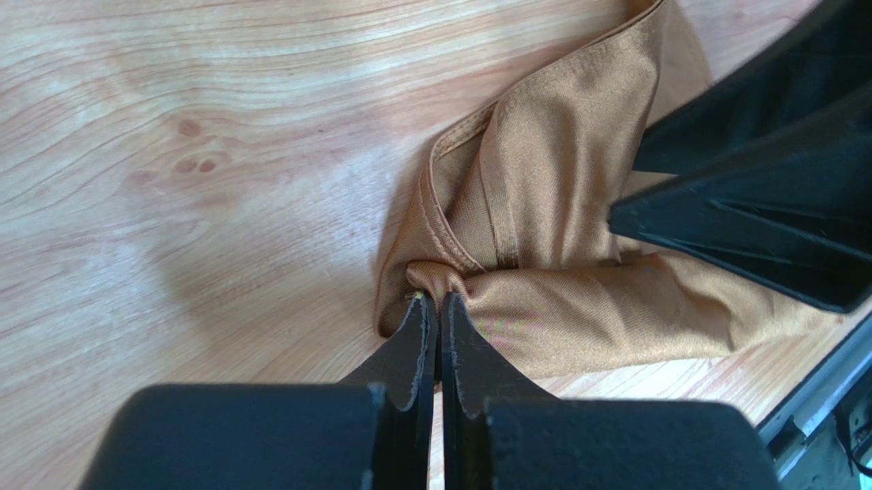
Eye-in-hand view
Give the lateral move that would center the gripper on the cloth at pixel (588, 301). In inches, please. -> 2.3 in right to line up with the cloth at pixel (588, 301).
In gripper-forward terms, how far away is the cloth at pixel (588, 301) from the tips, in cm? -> About 1.7 cm.
